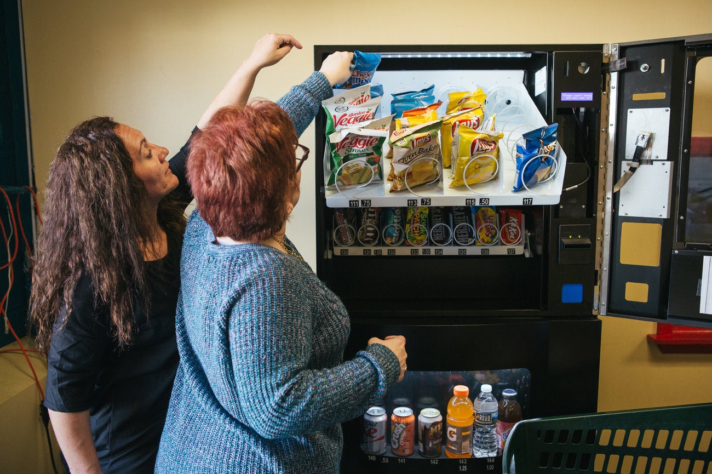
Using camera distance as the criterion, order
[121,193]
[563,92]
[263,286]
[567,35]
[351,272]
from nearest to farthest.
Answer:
1. [263,286]
2. [121,193]
3. [563,92]
4. [351,272]
5. [567,35]

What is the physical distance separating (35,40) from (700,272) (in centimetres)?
276

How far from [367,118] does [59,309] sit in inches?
37.6

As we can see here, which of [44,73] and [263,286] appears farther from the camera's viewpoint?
[44,73]

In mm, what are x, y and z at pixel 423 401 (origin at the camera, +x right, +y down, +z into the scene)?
(246, 603, 1849)

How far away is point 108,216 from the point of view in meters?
1.18

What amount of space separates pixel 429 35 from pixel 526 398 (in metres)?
1.55

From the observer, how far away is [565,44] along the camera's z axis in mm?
1499

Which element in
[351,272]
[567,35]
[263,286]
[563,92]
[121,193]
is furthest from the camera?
[567,35]

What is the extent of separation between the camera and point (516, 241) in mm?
1704

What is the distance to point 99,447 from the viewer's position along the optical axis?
128 cm

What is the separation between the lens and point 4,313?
6.99ft

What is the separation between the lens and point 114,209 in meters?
1.18

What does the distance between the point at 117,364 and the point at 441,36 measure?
181cm

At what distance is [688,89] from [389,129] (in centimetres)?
85

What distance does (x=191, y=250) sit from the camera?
3.64ft

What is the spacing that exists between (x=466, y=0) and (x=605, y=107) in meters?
0.96

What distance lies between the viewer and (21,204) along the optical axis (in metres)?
2.21

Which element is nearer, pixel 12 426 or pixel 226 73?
pixel 12 426

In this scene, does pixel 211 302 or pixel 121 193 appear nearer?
pixel 211 302

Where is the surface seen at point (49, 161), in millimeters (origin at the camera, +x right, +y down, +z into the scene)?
(-1410, -345, 2316)

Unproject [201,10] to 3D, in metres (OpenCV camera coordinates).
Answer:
(-0.68, -1.01, 2.24)

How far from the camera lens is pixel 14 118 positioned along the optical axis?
224cm
